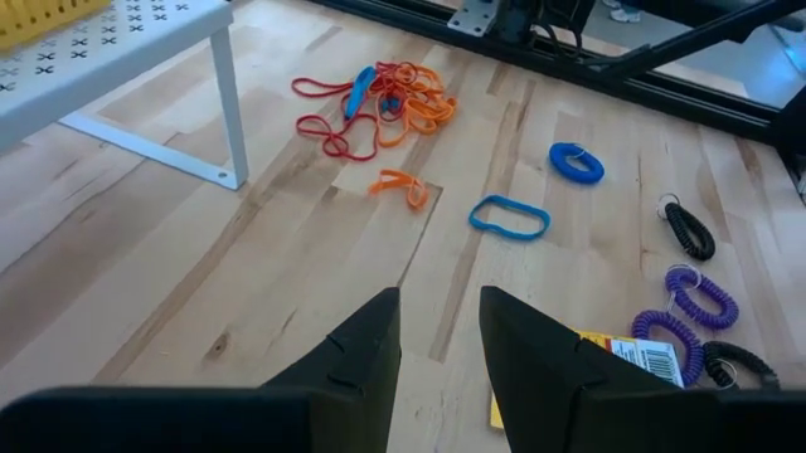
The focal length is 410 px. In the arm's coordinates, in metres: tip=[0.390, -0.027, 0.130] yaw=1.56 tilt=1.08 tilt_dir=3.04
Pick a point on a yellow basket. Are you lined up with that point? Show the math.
Yellow basket: at (29, 23)
Going straight down, the gripper lands at: (380, 444)
Gap right in the image ≈ -0.168 m
Gap up in the image ≈ 0.116 m
Image right, in the arm's axes = (cos(yaw), sin(yaw)) = (cos(1.56), sin(1.56)) = (0.011, 1.000)
Image up, in the arm's axes = (-sin(yaw), cos(yaw)) = (-1.000, 0.011)
Move = gap right · image right + gap up · image up = -0.168 · (0.011, 1.000) + 0.116 · (-1.000, 0.011) = (-0.118, -0.167) m
Goal = tip + move = (0.390, -0.027) + (-0.118, -0.167) = (0.272, -0.194) m
Distance to move = √((-0.118)² + (-0.167)²) = 0.204 m
Lined up (within 0.02 m)? 0.204 ≥ 0.02, so no
